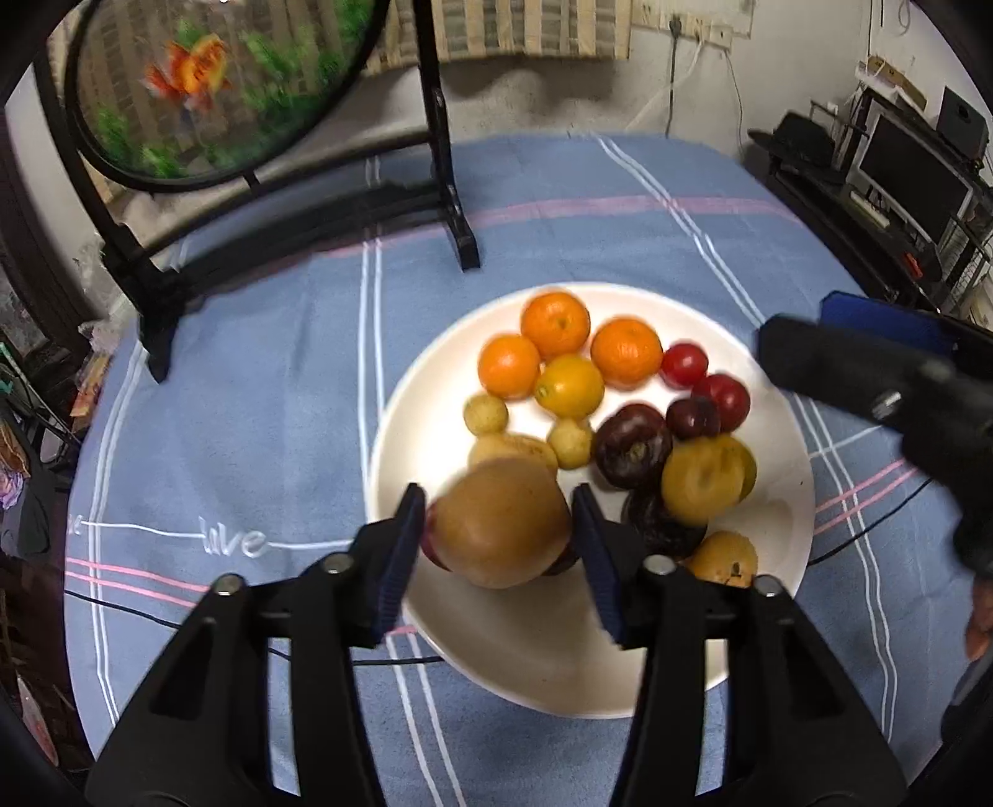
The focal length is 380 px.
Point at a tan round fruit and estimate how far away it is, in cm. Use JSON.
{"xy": [501, 522], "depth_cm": 10.0}
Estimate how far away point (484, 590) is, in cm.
17.5
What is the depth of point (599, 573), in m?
0.083
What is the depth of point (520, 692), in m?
0.127
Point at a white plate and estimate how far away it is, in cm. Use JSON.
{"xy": [532, 642], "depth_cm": 15.7}
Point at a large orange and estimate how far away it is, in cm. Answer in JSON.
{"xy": [557, 318], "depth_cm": 22.1}
